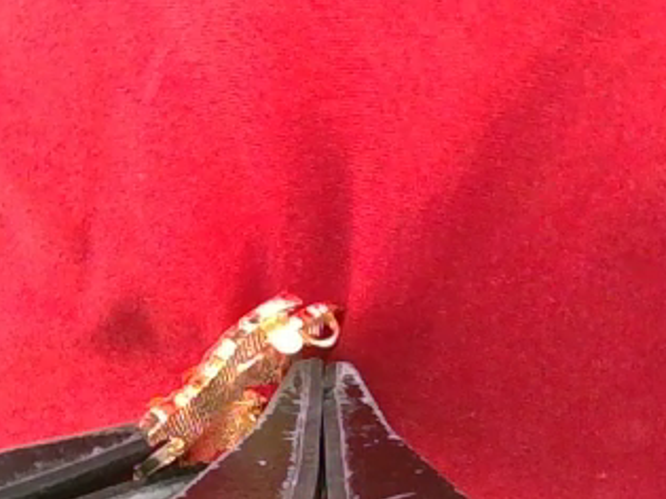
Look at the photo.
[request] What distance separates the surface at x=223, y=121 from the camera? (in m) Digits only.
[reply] 0.162
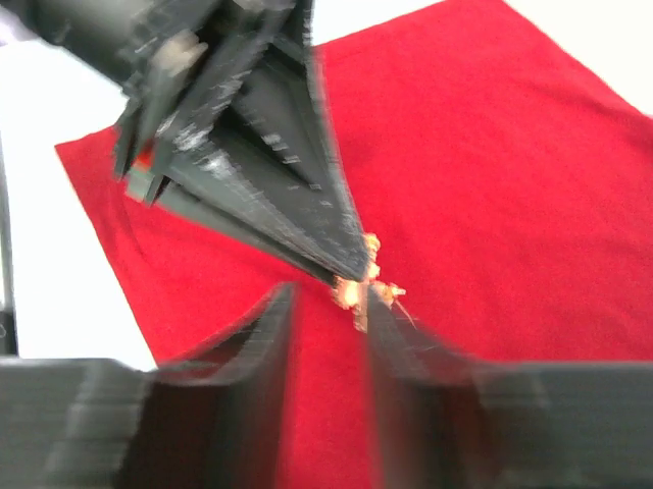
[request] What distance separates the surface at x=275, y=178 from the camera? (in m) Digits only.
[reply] 0.143
